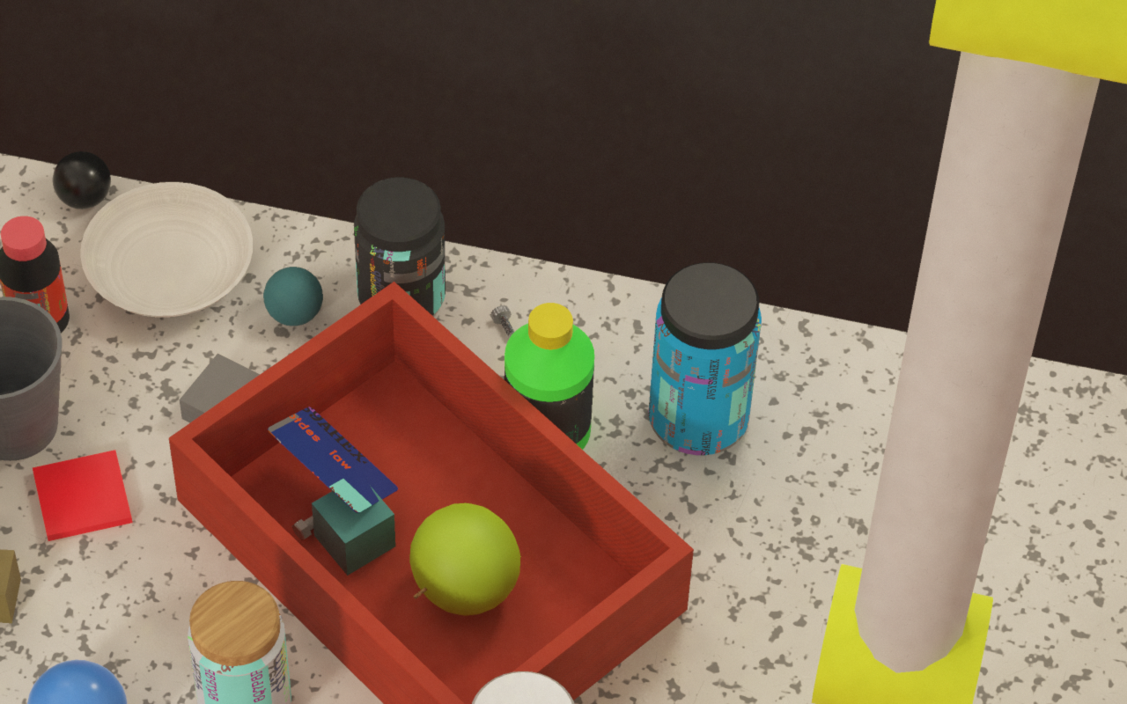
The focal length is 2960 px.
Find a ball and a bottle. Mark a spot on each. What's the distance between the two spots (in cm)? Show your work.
Ball: at (293, 296), depth ≈ 211.0 cm
Bottle: at (554, 369), depth ≈ 200.0 cm
Offset in the image plane ≈ 19.3 cm
Depth offset = 211.0 - 200.0 = 11.0 cm
Straight-line distance = sqrt(offset in the image plane^2 + depth offset^2) = sqrt(19.3^2 + 11.0^2) = 22.2 cm
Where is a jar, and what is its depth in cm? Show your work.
Position in the image: (704, 358)
Edges: (653, 353), (755, 364)
Size in pixels = sqrt((755 - 653)^2 + (364 - 353)^2) = 103 px
Real size ≈ 6.9 cm
Depth = focal length * real size / size in pixels = 2960 * 6.9 / 103 = 198.3 cm
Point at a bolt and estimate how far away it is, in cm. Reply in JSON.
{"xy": [503, 319], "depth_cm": 213.8}
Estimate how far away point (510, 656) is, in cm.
197.7
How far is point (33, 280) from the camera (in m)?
2.073
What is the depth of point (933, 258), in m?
1.452
